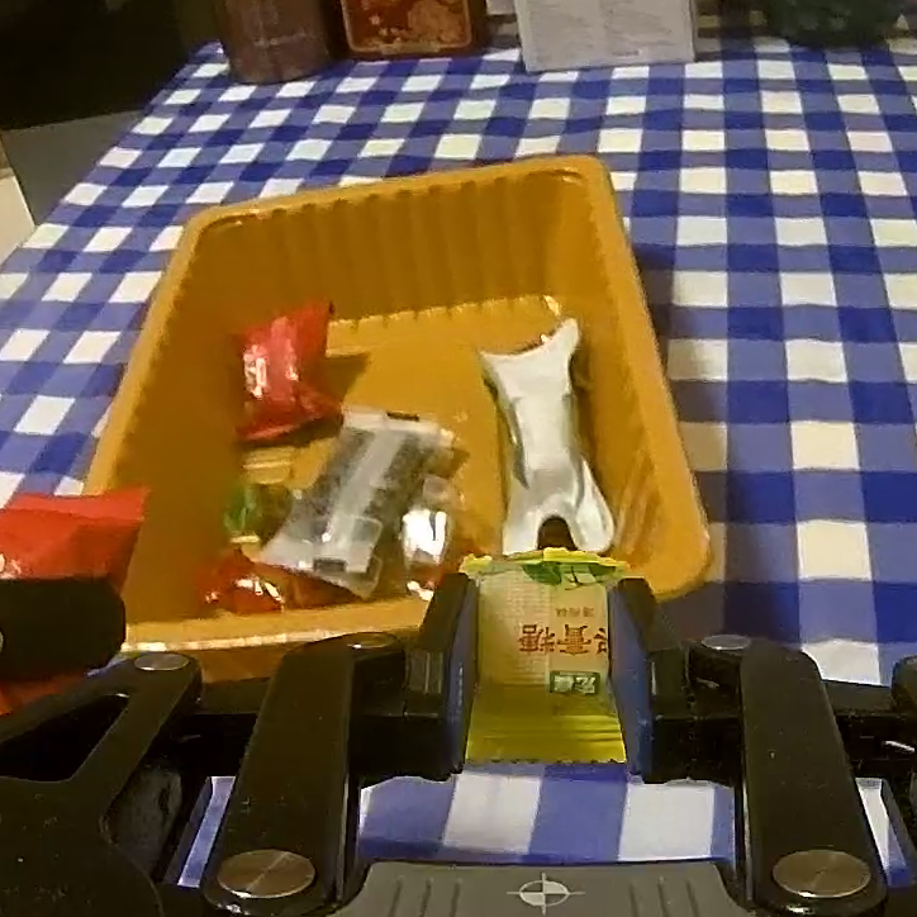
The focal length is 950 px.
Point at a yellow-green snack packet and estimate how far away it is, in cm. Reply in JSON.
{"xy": [541, 608], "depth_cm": 13.1}
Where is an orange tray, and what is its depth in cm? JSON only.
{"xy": [442, 266], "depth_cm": 47.9}
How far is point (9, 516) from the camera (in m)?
0.180
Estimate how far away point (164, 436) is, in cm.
36.5
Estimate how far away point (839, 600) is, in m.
0.323
